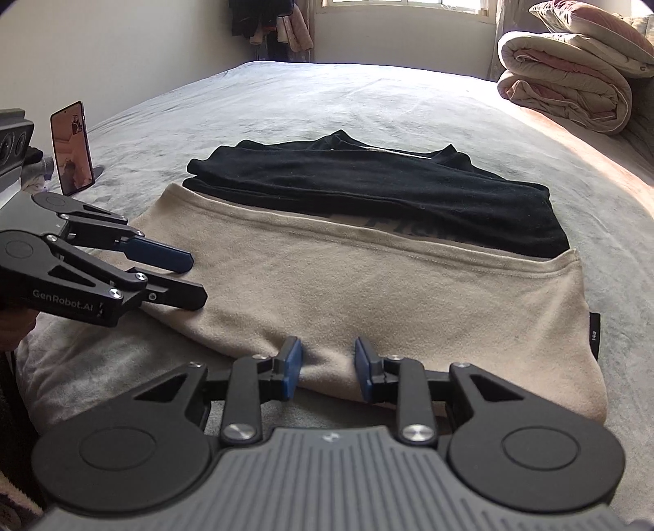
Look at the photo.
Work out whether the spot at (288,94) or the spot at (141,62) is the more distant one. spot at (141,62)
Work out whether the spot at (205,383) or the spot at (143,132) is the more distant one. spot at (143,132)
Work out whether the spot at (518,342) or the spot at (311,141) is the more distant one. spot at (311,141)
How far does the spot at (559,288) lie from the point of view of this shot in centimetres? 16.4
